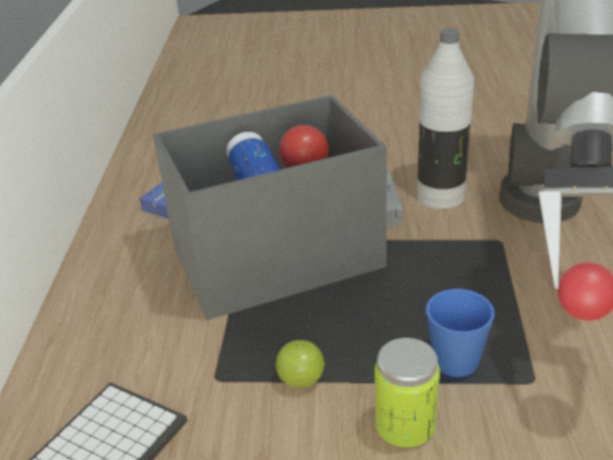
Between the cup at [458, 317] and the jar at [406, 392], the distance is 21.0 centimetres.
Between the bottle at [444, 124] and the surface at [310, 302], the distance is 37.7 centimetres.
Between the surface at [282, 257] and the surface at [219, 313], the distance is 12.7 centimetres.
